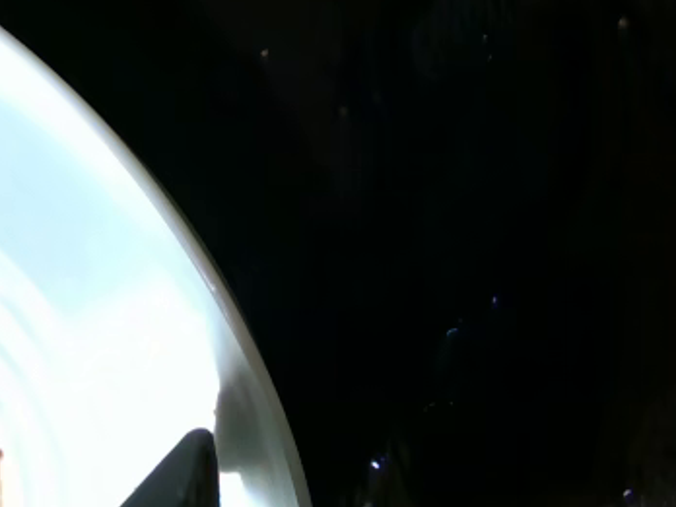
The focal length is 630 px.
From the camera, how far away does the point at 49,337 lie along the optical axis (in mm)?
102

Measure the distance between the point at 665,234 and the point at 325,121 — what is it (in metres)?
0.05

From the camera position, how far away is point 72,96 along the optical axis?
0.09 metres

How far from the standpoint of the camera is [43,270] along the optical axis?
0.10 m

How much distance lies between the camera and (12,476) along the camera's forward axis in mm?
112

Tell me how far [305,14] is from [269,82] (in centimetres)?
1.0

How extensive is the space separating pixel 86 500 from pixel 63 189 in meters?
0.06

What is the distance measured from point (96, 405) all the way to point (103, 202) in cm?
3.5

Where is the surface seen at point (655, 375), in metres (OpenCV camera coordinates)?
(0.044, 0.017, 0.092)

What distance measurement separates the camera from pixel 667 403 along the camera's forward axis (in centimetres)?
9.2

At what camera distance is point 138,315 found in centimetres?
9.7

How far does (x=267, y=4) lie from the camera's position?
8.5 centimetres

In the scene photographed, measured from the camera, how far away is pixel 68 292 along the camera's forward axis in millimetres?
99

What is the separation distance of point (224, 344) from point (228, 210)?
20 millimetres

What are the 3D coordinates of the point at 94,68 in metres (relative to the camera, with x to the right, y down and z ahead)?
(-0.036, -0.027, 0.090)

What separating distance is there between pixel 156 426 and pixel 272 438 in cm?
2.1

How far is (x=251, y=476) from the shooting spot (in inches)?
3.97

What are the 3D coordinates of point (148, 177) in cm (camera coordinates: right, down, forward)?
(-2.9, -1.1, 9.2)
